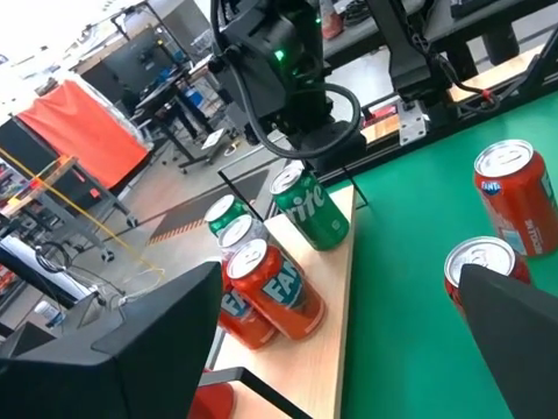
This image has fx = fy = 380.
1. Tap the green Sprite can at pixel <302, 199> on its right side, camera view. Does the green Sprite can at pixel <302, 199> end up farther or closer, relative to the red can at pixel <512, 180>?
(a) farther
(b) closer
a
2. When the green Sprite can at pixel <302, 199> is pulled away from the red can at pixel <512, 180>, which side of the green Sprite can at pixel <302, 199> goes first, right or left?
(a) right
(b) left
b
